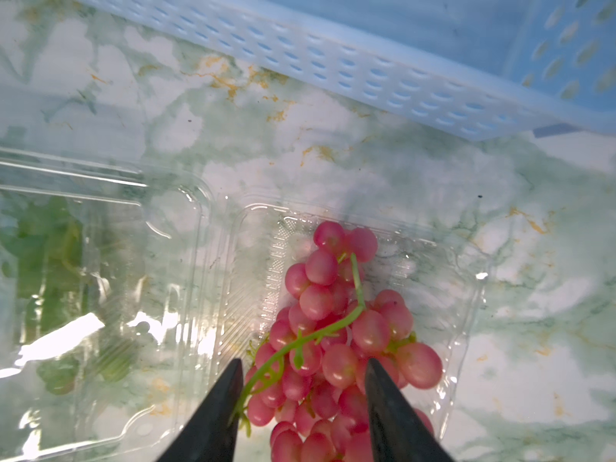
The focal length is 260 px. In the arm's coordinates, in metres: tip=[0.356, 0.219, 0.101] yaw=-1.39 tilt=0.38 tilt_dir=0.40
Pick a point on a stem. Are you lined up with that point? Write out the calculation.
Stem: pixel (342, 323)
Where the gripper would land: (305, 317)
Error right in the picture ~ 0.020 m
Error up in the picture ~ 0.002 m
Picture right, in the arm's axes = (cos(yaw), sin(yaw)) = (cos(-1.39), sin(-1.39)) = (0.180, -0.984)
Picture up, in the arm's axes = (-sin(yaw), cos(yaw)) = (0.984, 0.180)
Move = error right * picture right + error up * picture up = 0.020 * (0.180, -0.984) + 0.002 * (0.984, 0.180) = (0.006, -0.019) m
New position = tip + move = (0.356, 0.219) + (0.006, -0.019) = (0.362, 0.200) m
Length of the move = sqrt(0.006**2 + (-0.019)**2) = 0.01992 m
Lined up (within 0.02 m)? 0.01992 < 0.02, so yes
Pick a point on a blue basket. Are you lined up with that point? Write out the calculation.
Blue basket: pixel (376, 49)
Where the gripper would land: (305, 317)
Error right in the picture ~ 0.026 m
Error up in the picture ~ 0.111 m
Picture right, in the arm's axes = (cos(yaw), sin(yaw)) = (cos(-1.39), sin(-1.39)) = (0.180, -0.984)
Picture up, in the arm's axes = (-sin(yaw), cos(yaw)) = (0.984, 0.180)
Move = error right * picture right + error up * picture up = 0.026 * (0.180, -0.984) + 0.111 * (0.984, 0.180) = (0.114, -0.006) m
New position = tip + move = (0.356, 0.219) + (0.114, -0.006) = (0.470, 0.213) m
Length of the move = sqrt(0.114**2 + (-0.006)**2) = 0.114 m
Lined up (within 0.02 m)? 0.114 >= 0.02, so no
